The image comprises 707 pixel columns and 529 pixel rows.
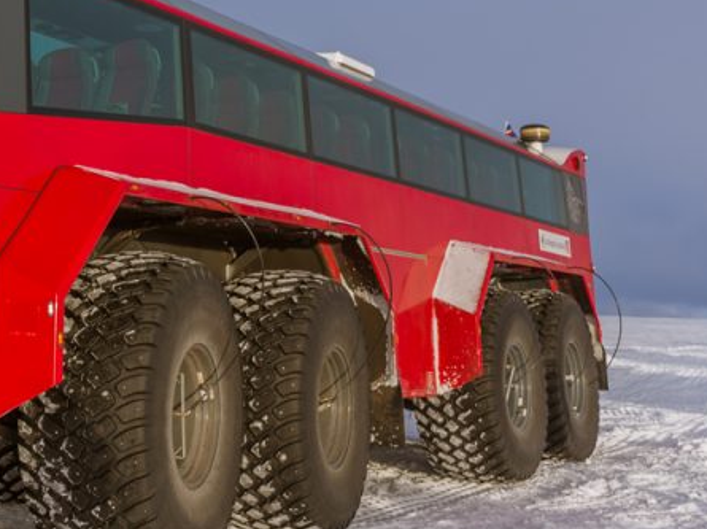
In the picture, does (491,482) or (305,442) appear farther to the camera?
(491,482)

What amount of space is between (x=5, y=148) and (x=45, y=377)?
104 centimetres

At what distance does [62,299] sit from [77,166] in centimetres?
80

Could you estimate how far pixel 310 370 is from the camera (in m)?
6.11

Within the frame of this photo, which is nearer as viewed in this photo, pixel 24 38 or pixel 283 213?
pixel 24 38

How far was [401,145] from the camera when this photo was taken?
929cm

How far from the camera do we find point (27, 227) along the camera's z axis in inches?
191

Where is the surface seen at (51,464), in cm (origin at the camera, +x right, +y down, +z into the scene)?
(-129, 86, 482)

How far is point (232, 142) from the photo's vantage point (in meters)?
6.74

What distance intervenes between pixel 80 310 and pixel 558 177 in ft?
31.2

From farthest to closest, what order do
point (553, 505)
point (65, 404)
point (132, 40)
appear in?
point (553, 505), point (132, 40), point (65, 404)

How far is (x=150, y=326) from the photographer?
4.93 m

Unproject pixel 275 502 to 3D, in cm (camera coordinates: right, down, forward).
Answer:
(-42, 125, 610)

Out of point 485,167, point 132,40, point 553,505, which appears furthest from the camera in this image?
point 485,167

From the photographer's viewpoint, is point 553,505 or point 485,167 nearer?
point 553,505

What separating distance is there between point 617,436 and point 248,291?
7629 millimetres

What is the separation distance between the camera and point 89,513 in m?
4.82

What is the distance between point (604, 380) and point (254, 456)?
276 inches

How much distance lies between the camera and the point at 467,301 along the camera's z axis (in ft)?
29.0

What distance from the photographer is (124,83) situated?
5852 millimetres

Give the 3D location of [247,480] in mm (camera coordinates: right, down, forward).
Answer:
(-569, 1144, 6127)

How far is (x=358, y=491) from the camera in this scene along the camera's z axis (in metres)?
6.68

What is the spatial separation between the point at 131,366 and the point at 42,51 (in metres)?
1.56
